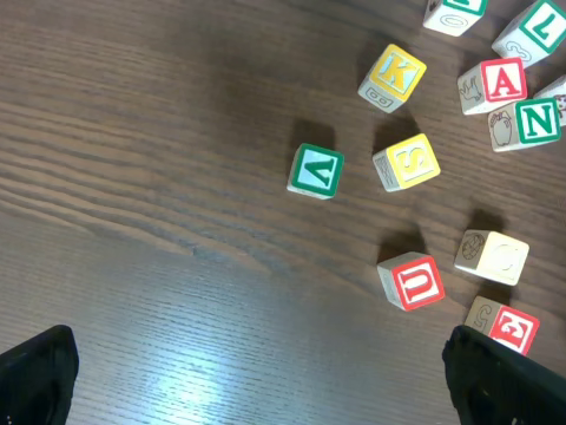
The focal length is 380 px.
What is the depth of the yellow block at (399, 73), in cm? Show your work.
Actual size ~ 3.1 cm
Edges: (378, 60), (416, 85)
Size in pixels = sqrt((416 - 378)**2 + (85 - 60)**2) = 45 px
Depth = focal length * actual size / size in pixels = 380 * 3.1 / 45 = 26.2 cm
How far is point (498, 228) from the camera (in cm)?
28.9
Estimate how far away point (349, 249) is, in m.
0.287
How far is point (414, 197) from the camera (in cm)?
28.9
